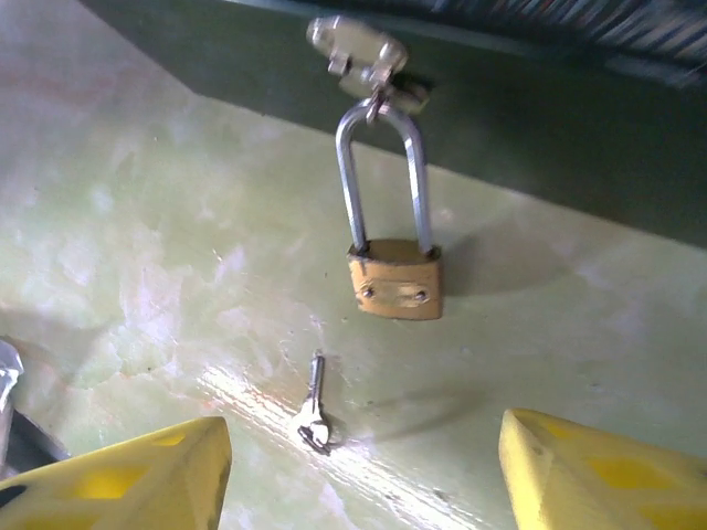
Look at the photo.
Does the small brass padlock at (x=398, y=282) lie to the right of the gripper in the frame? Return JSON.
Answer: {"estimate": true}
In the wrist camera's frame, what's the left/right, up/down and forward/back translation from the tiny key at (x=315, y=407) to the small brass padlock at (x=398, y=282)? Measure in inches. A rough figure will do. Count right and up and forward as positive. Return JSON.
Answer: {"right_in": 1, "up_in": 2, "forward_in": -1}
